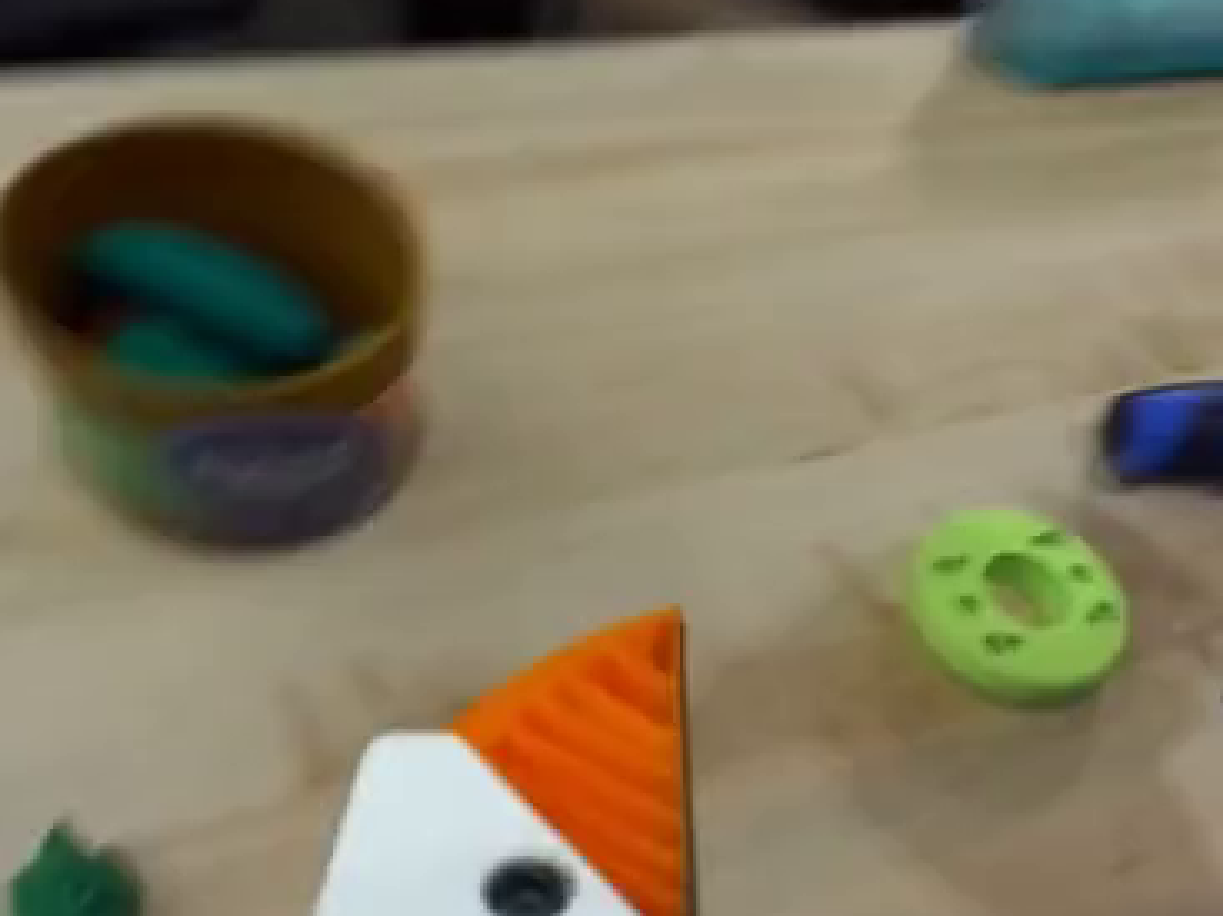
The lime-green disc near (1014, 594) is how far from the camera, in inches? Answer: That's 20 in.
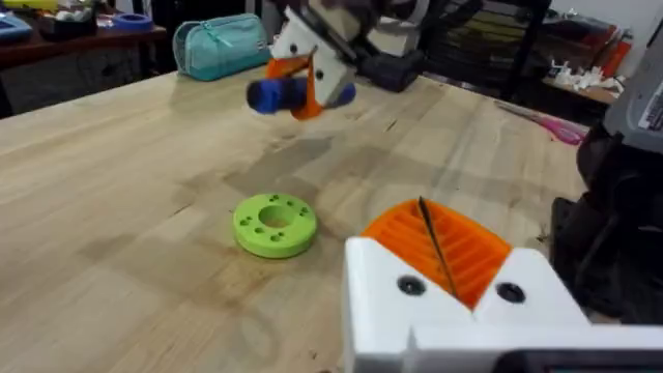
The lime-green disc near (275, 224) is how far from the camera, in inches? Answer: That's 17 in.
